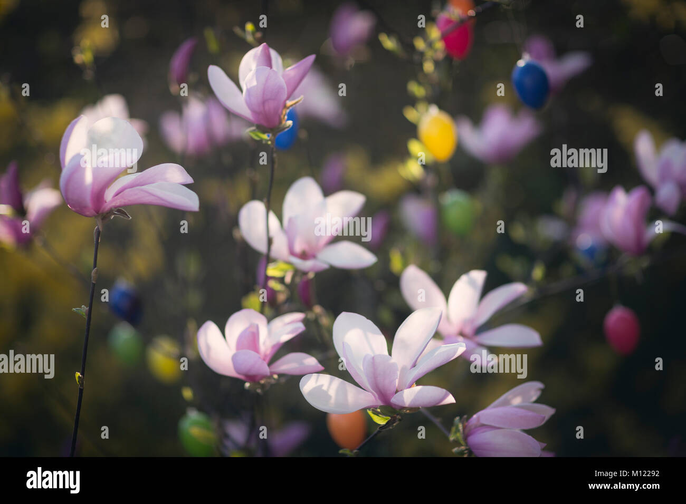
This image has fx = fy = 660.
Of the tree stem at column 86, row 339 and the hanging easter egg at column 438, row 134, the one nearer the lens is the tree stem.
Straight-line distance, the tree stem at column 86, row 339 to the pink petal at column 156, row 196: 13.4 centimetres.
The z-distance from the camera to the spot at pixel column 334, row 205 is 61.9 centimetres.
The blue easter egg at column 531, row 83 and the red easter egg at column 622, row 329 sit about 31.0 centimetres from each other.
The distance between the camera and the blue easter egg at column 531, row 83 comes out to 71.1 centimetres.
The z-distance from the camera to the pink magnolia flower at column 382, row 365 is 51.9 centimetres.
